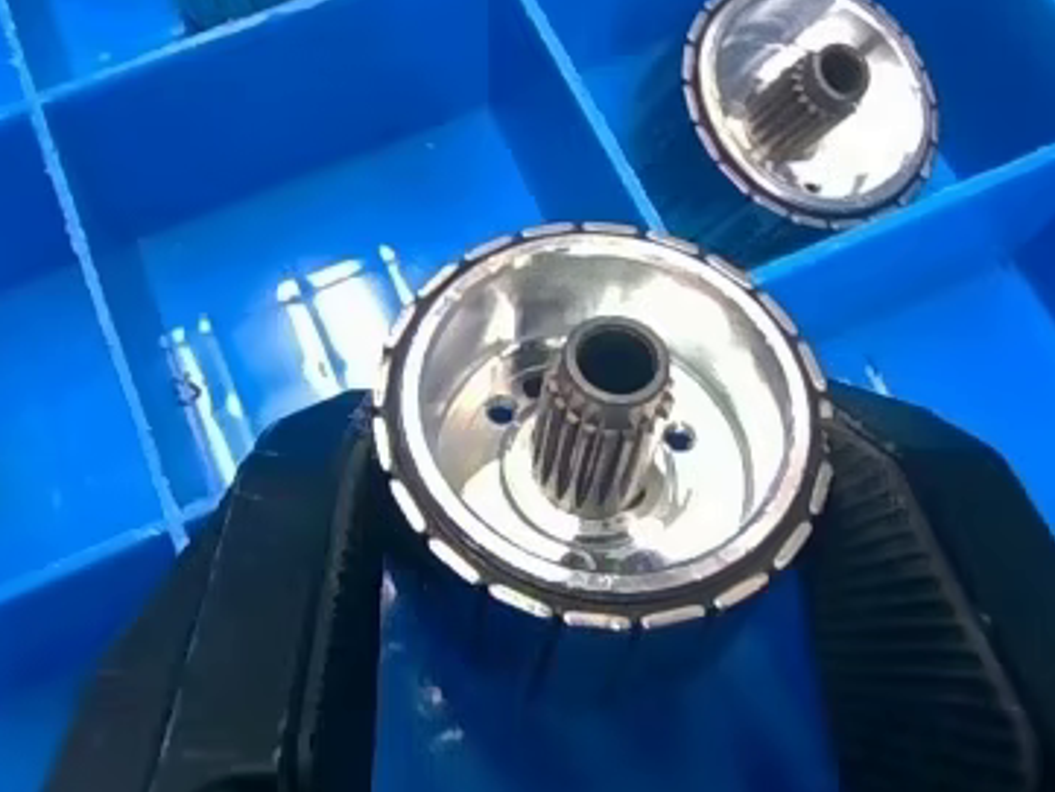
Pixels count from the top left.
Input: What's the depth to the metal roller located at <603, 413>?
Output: 8.1 centimeters
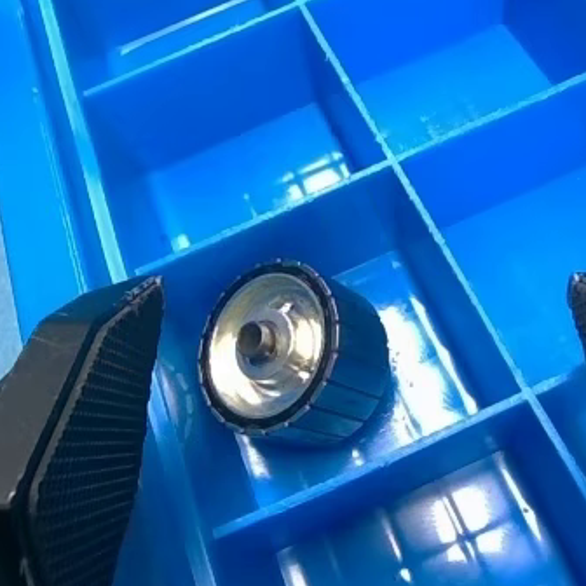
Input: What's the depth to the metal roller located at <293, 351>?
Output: 13.0 centimeters
